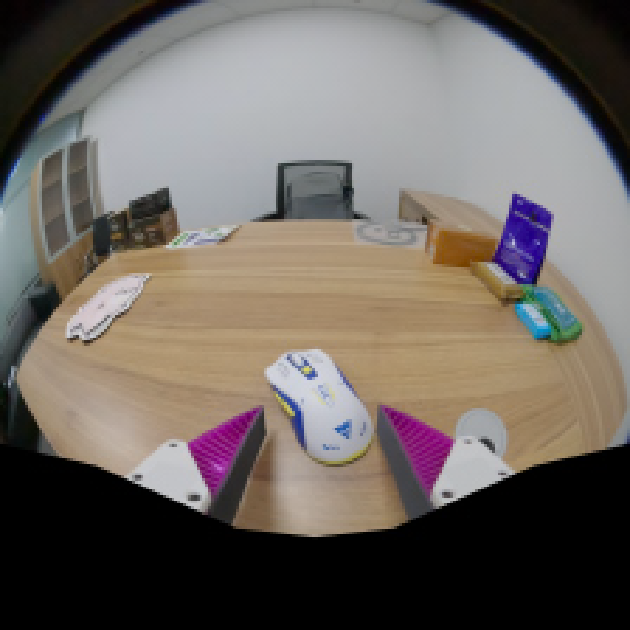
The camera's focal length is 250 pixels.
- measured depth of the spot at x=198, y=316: 33.1 cm
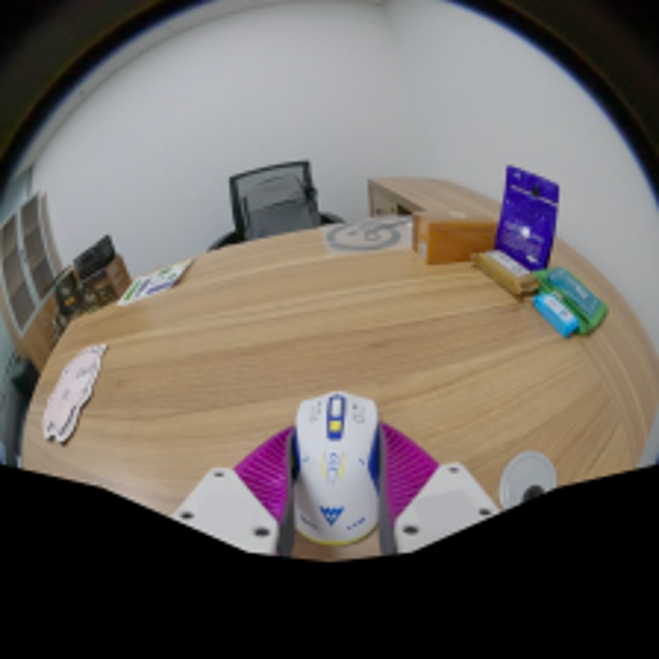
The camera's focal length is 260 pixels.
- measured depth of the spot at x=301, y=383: 24.8 cm
